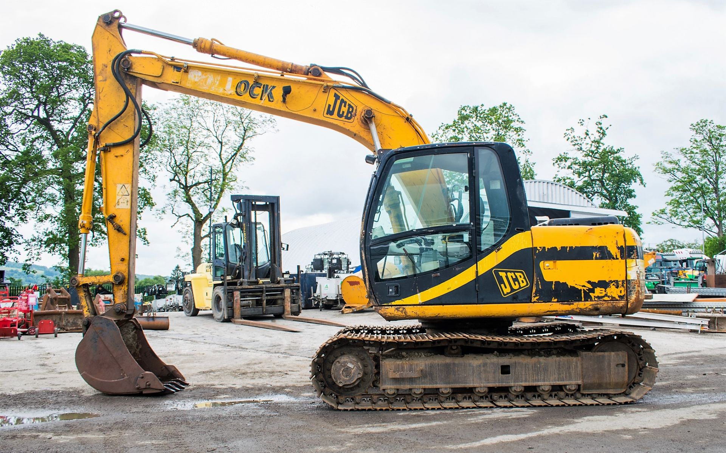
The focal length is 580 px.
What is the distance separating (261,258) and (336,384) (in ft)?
40.2

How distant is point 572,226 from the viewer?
618 cm

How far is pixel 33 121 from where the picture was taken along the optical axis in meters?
29.5

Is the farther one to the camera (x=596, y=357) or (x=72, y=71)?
(x=72, y=71)

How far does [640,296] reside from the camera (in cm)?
586

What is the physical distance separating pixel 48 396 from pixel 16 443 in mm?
1981

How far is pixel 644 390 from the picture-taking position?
19.5ft

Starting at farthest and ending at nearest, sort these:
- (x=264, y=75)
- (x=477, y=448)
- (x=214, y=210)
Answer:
(x=214, y=210), (x=264, y=75), (x=477, y=448)

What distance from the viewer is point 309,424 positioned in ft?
17.4

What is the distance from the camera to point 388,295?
5969mm

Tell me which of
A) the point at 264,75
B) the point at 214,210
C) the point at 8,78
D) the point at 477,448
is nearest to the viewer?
the point at 477,448

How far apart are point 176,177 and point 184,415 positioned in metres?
35.9

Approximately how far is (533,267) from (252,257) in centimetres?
1226

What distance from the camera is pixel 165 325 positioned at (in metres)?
13.3

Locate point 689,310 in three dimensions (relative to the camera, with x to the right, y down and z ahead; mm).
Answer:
(8535, 2194, 15266)

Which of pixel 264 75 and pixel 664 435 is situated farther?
pixel 264 75

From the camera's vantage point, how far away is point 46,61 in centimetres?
2969

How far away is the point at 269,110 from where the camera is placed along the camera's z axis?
7566mm

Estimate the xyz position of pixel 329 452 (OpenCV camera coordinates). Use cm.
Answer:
(-25, 173, 446)

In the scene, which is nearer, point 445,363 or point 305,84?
point 445,363

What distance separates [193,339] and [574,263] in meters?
8.77

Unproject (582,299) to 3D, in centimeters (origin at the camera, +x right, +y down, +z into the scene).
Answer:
(220, 74, 586)

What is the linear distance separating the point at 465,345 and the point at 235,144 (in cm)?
3726
